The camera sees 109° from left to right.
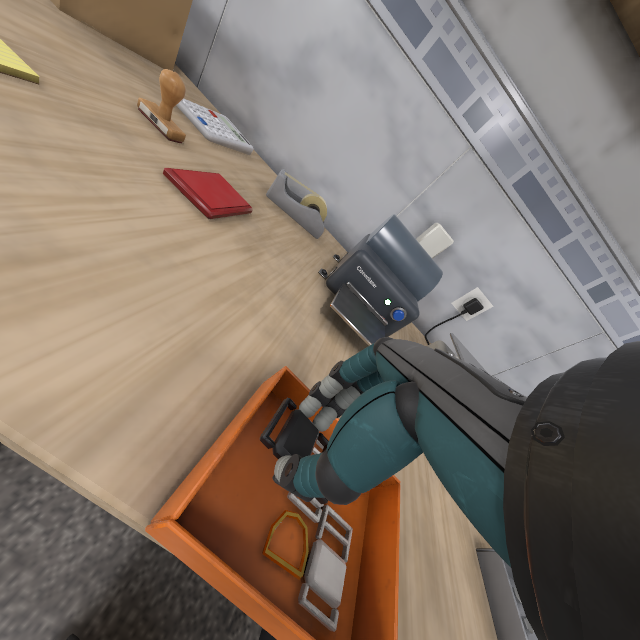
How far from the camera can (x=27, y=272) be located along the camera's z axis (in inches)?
5.82

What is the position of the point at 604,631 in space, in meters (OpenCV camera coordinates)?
(0.030, 0.032, 0.023)

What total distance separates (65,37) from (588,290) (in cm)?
111.5

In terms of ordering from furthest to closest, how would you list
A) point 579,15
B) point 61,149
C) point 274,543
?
point 579,15 > point 61,149 > point 274,543

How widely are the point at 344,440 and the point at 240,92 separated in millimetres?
821

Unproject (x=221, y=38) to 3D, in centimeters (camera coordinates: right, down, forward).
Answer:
(-23.3, -66.6, 53.3)

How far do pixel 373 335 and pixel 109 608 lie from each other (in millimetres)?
905

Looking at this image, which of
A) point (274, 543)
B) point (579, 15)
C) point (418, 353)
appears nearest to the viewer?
point (418, 353)

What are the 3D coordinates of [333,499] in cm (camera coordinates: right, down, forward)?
(0.5, 6.2, 7.8)

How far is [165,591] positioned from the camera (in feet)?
1.990

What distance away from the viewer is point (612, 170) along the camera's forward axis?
0.470 metres

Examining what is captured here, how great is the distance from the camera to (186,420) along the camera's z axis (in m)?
0.162

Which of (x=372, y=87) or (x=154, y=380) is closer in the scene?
(x=154, y=380)

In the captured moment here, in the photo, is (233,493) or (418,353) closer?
(418,353)

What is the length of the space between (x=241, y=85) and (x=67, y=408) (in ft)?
2.547

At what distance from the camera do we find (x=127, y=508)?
122mm

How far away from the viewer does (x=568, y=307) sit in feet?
1.966

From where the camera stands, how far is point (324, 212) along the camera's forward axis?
1.722ft

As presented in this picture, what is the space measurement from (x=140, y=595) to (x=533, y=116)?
1436 mm

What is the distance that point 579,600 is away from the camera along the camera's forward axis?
25mm

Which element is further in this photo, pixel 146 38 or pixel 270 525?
pixel 146 38

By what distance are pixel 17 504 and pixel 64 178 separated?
81.6 centimetres

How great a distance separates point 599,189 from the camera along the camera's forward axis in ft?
1.601
